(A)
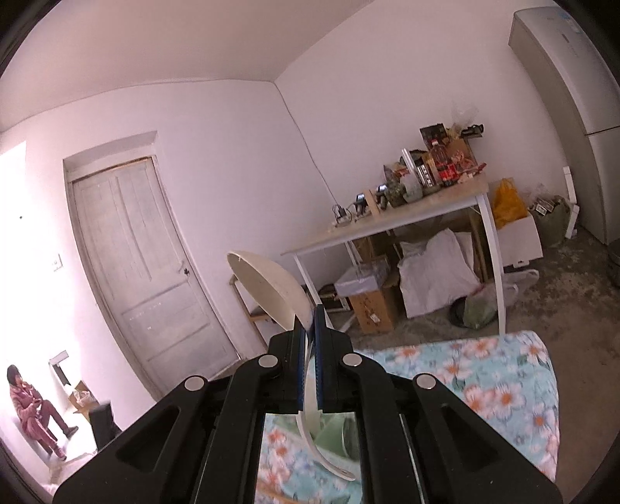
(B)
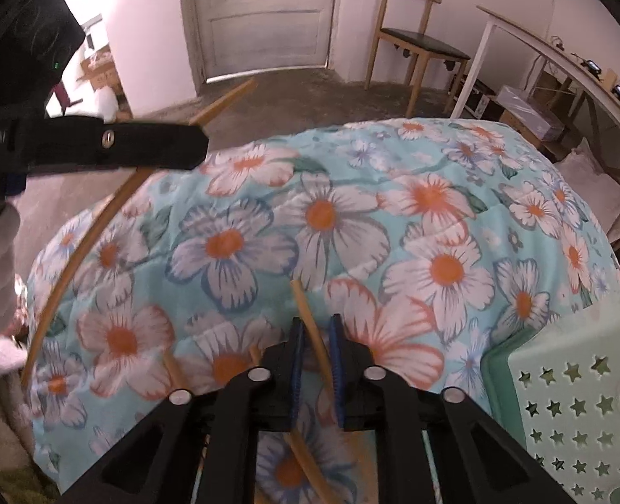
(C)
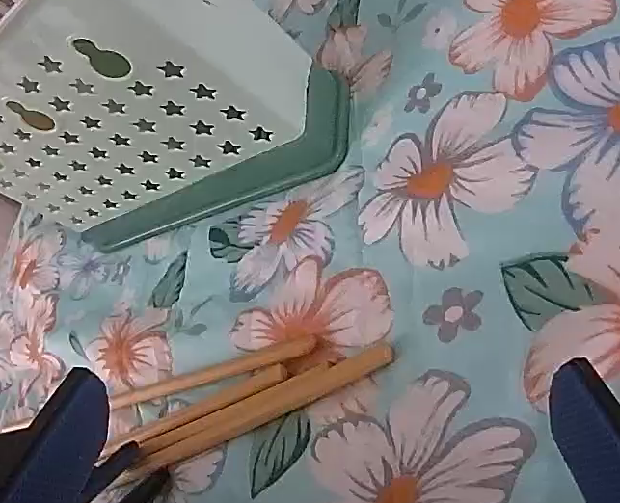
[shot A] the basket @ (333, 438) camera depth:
0.18 m
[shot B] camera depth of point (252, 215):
0.14 m
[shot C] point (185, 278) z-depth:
0.28 m
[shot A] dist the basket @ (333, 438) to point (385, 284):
1.31 m
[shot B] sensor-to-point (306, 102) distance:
1.11 m
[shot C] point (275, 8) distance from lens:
0.32 m
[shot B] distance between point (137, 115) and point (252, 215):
1.54 m
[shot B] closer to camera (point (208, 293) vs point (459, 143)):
point (208, 293)
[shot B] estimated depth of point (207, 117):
0.09 m
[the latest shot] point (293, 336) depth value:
0.21 m
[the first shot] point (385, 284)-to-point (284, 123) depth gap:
1.12 m
